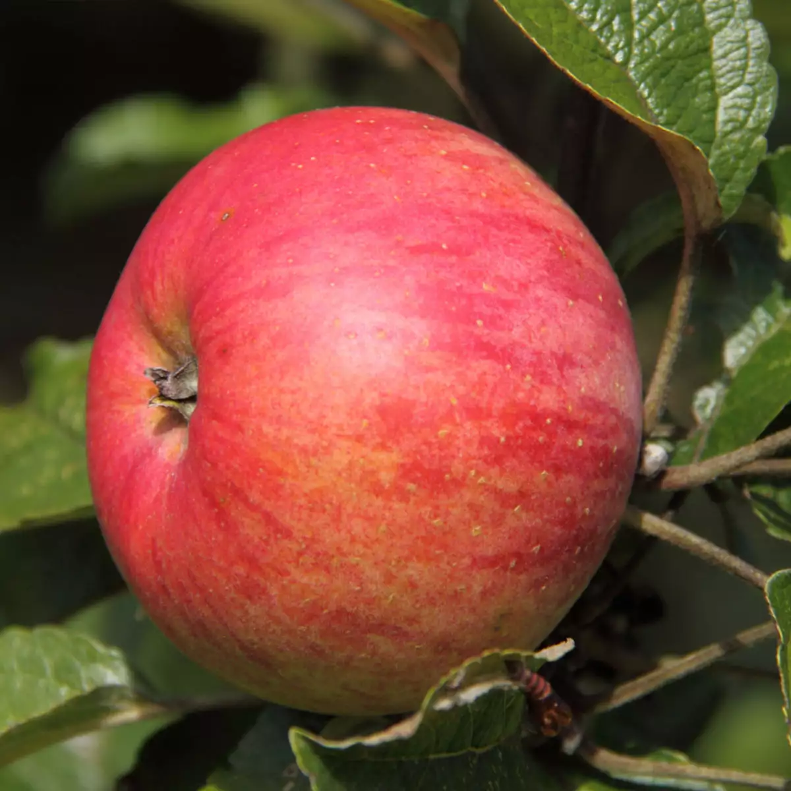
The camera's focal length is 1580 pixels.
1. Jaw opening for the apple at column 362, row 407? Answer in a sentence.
To fit around the apple at column 362, row 407, the fingers should spread 7.5 cm.
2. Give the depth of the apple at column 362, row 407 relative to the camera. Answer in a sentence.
Seen from the camera, the apple at column 362, row 407 lies at a depth of 19.0 cm.
